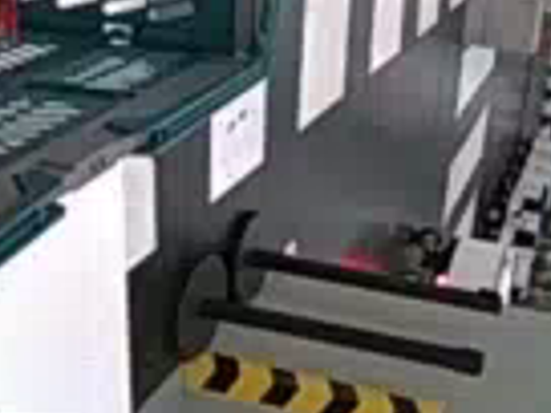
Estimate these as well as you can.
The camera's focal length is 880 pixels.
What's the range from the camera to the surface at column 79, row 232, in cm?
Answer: 62.6cm
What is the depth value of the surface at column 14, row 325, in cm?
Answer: 58.1cm
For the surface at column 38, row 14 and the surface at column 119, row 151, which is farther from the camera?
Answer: the surface at column 38, row 14
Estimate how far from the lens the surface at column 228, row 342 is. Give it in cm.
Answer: 285.8cm
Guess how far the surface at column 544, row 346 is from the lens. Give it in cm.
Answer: 291.2cm
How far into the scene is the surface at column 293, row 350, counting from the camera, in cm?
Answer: 281.8cm
